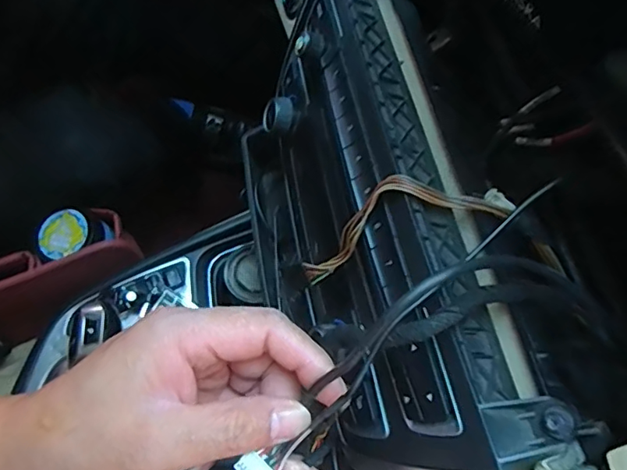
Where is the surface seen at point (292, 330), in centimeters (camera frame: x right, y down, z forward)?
(-0.9, 4.0, 22.1)

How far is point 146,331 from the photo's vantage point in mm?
213

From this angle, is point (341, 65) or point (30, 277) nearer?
point (341, 65)

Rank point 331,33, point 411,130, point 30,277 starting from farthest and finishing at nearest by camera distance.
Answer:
point 30,277 → point 331,33 → point 411,130

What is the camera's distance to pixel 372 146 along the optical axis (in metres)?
0.281

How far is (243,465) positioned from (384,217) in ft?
0.429

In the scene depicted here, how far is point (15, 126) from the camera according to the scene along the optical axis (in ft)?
1.588

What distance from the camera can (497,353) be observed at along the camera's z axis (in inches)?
9.00

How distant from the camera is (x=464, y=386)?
0.214 metres

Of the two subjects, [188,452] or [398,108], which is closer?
[188,452]

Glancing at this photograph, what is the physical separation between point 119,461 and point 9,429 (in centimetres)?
5.6

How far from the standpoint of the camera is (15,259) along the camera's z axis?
0.499 metres

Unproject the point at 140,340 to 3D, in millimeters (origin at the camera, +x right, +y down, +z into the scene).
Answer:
(-69, 42, 211)

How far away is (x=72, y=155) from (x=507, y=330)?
42.6 cm

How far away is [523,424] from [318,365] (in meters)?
0.085

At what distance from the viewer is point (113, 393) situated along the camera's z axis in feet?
0.668

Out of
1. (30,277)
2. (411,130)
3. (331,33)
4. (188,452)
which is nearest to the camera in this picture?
(188,452)

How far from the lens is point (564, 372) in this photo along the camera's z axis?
0.249 metres

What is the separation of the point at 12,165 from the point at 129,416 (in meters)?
0.386

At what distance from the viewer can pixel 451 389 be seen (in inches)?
8.57

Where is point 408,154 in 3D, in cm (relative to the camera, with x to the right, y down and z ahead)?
(4.8, -4.0, 27.6)

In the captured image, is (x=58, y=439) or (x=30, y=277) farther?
(x=30, y=277)

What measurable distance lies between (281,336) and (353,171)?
4.19 inches
